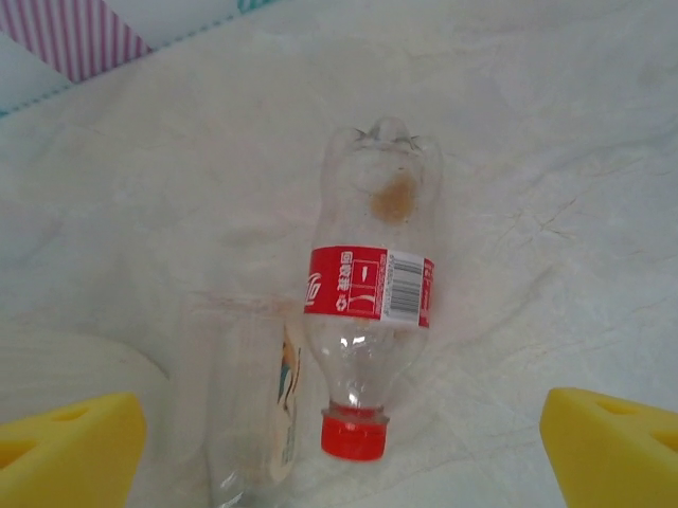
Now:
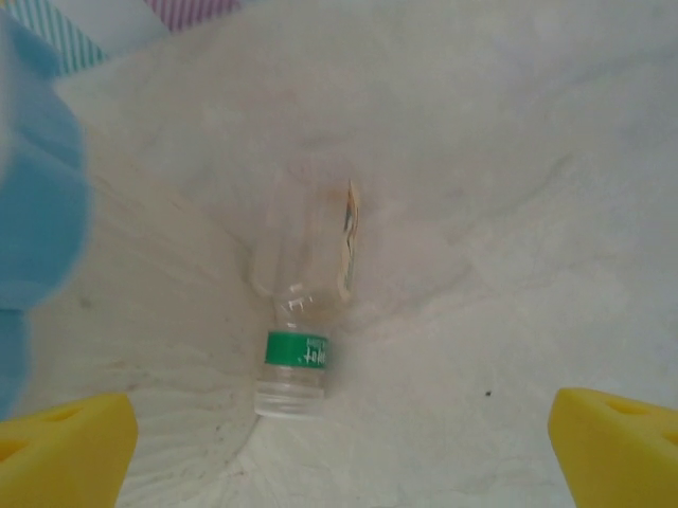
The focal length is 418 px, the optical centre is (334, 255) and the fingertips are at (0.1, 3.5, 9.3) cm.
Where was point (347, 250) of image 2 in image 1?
[284, 417]
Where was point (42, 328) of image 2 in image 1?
out of view
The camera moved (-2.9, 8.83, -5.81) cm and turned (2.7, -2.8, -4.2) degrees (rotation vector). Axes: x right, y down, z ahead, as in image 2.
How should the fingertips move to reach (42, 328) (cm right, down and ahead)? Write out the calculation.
Same point in image 1: out of view, so can't triangulate
Estimated depth ≈ 14.2 cm
Right of the camera = (x - centre x) · depth / focal length = (42 - 334) · 14.2 / 418 = -9.9 cm
Down from the camera = (y - centre y) · depth / focal length = (328 - 255) · 14.2 / 418 = 2.5 cm
Offset = (right, down, depth) - fingertips = (-9.9, 2.5, 14.2) - (0.1, 3.5, 9.3) = (-10.0, -1.0, 4.9) cm
Is that point where the fingertips would close? no
